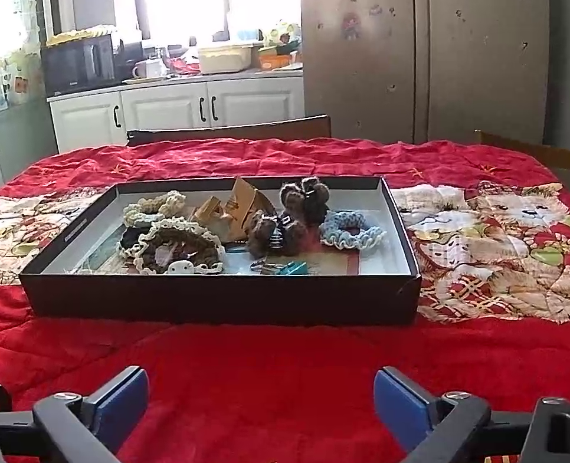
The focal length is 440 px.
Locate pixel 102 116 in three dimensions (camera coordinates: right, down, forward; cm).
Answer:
(-90.3, -59.2, 202.5)

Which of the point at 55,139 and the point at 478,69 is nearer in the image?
the point at 478,69

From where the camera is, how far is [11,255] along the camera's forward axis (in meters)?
0.44

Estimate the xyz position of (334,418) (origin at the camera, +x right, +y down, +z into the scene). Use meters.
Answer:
(0.029, 0.105, 0.233)

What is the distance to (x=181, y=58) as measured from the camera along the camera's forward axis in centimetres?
210.3

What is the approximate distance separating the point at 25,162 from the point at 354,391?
233.2cm

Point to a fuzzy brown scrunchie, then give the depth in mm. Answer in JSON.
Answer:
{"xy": [300, 217], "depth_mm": 416}

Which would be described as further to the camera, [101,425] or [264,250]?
[264,250]

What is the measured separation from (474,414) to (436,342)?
0.723 ft

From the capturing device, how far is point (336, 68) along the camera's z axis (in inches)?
57.56

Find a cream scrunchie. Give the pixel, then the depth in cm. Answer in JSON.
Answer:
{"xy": [154, 206], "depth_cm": 48.8}

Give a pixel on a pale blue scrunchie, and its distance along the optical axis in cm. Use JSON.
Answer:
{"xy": [351, 233], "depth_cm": 42.9}

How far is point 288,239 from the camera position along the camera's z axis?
0.39m

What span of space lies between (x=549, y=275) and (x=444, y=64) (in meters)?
1.25

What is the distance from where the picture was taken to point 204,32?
223.3cm

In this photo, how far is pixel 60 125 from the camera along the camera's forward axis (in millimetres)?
2080

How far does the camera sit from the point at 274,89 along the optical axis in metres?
1.88

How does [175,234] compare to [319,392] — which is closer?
[319,392]

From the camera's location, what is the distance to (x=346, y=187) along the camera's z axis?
49.1 centimetres

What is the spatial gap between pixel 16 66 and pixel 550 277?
243.7cm

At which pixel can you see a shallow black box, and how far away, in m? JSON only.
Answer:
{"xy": [218, 296], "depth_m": 0.308}
